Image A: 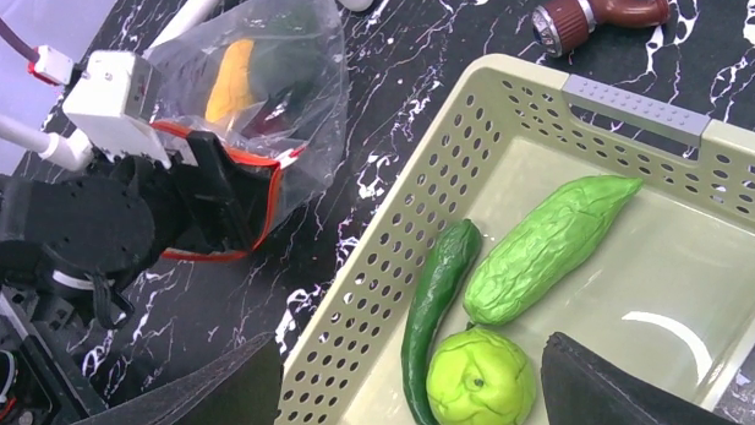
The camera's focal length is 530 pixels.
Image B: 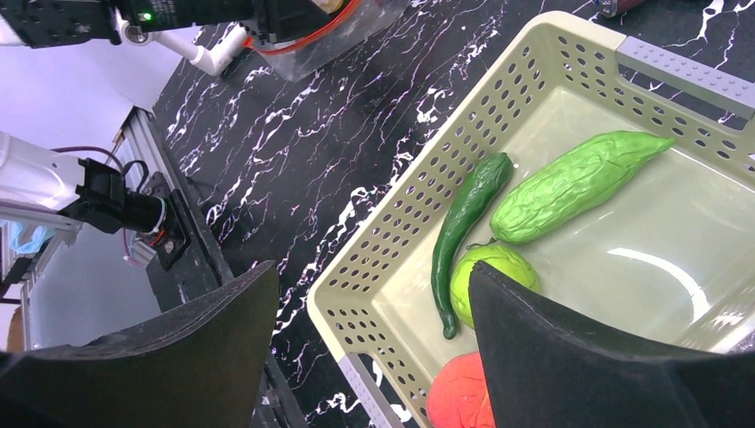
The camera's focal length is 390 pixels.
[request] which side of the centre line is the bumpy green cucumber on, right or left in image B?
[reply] right
